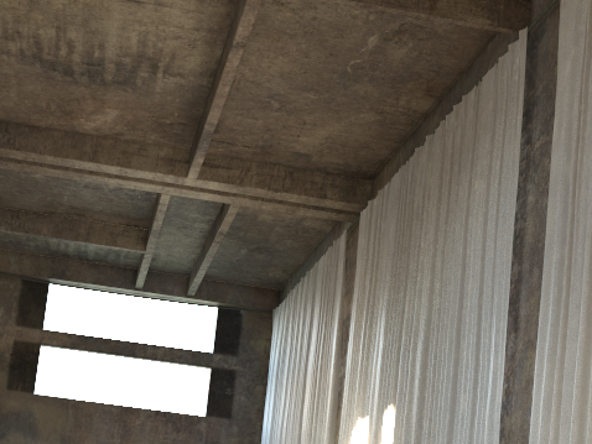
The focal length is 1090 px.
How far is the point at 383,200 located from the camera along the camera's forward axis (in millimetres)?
20046

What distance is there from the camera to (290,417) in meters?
25.1

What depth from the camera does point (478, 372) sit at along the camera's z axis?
45.5 ft

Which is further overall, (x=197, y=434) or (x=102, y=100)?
(x=197, y=434)

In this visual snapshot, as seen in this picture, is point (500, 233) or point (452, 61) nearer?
point (500, 233)

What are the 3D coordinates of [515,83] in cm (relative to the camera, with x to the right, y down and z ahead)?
(276, -170, 1452)

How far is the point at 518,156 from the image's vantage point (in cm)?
1394

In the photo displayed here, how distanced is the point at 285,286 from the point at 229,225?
6.45 meters

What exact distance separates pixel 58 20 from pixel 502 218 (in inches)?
289

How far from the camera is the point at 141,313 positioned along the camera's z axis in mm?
58336

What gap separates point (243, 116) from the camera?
19489 millimetres

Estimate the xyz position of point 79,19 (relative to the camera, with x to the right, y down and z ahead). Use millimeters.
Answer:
(-3219, -2976, 16652)

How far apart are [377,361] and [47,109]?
7446mm

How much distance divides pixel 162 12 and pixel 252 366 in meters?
15.3

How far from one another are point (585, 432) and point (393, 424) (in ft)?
21.2

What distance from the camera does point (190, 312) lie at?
5890 cm

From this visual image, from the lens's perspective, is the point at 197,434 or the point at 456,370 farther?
the point at 197,434

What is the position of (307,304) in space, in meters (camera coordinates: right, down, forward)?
(0.27, 1.92, 25.28)

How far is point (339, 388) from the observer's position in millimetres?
21557

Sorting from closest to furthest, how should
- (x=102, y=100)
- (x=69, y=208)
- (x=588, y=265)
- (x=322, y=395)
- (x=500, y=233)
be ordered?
(x=588, y=265) → (x=500, y=233) → (x=102, y=100) → (x=322, y=395) → (x=69, y=208)

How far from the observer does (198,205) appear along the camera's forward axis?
24200mm

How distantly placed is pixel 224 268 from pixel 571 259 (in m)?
17.7

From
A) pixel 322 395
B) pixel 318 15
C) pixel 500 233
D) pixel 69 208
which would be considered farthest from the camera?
pixel 69 208
